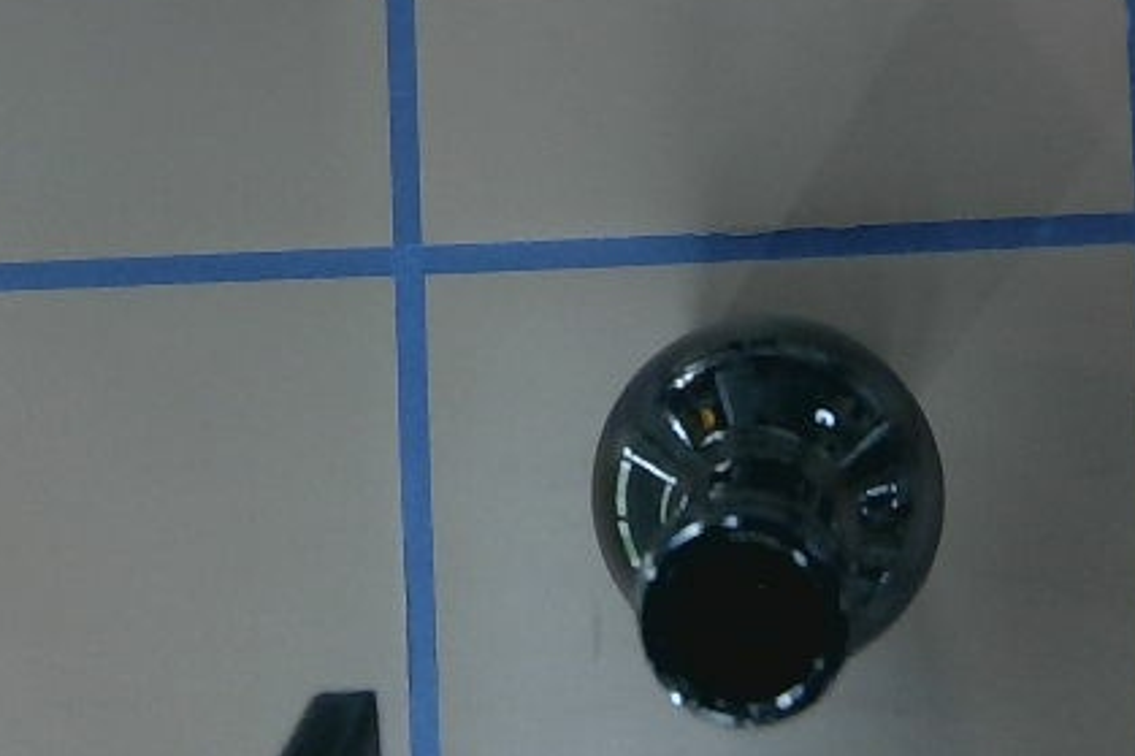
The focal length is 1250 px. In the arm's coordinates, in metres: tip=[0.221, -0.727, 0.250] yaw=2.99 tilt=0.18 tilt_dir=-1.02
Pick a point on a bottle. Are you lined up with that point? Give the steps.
Bottle: at (724, 540)
Spot straight below the gripper: (754, 717)
Offset right in the picture ≈ -0.003 m
Offset up in the picture ≈ 0.023 m
Picture right, in the arm's axes = (cos(yaw), sin(yaw)) = (cos(2.99), sin(2.99)) = (-0.989, 0.151)
Picture up, in the arm's axes = (-sin(yaw), cos(yaw)) = (-0.151, -0.989)
Move = offset right × picture right + offset up × picture up = -0.003 × (-0.989, 0.151) + 0.023 × (-0.151, -0.989) = (-0.001, -0.023) m
New position = tip + move = (0.221, -0.727) + (-0.001, -0.023) = (0.220, -0.750) m
Length of the move = √((-0.001)² + (-0.023)²) = 0.023 m
Lined up (within 0.02 m)? 0.023 ≥ 0.02, so no
